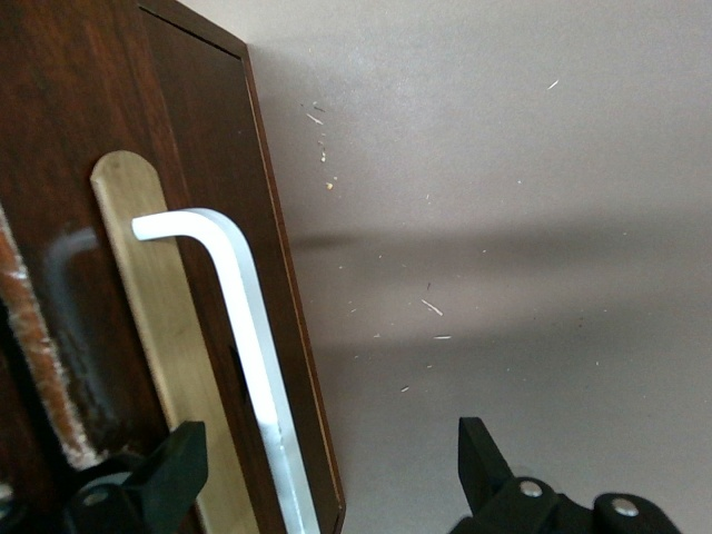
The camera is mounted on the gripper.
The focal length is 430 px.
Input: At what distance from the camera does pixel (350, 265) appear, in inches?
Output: That's 11.4 inches.
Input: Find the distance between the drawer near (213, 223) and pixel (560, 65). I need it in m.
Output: ~0.215 meters
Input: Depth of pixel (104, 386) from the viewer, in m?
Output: About 0.117 meters from the camera.
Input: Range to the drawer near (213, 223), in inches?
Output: Roughly 5.2 inches.
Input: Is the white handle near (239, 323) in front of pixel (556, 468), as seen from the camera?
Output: yes
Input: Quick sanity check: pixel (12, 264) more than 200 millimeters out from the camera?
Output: no
